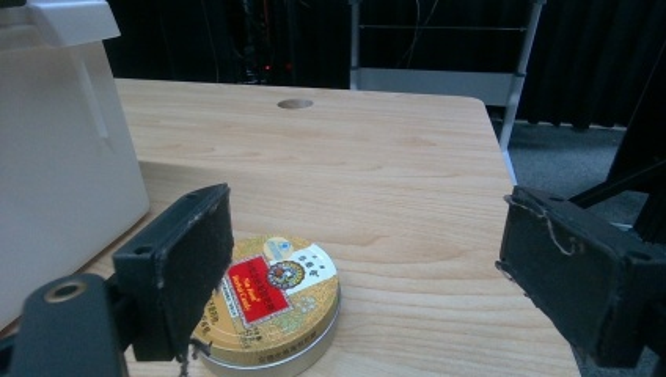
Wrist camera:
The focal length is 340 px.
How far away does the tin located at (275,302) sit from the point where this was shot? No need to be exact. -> 15 centimetres.
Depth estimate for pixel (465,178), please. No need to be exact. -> 29 centimetres.
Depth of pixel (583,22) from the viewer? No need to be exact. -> 171 centimetres.
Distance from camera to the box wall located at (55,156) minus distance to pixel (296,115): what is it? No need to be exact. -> -26 centimetres.
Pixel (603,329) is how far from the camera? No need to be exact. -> 6 centimetres.
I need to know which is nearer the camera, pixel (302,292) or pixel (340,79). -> Pixel (302,292).
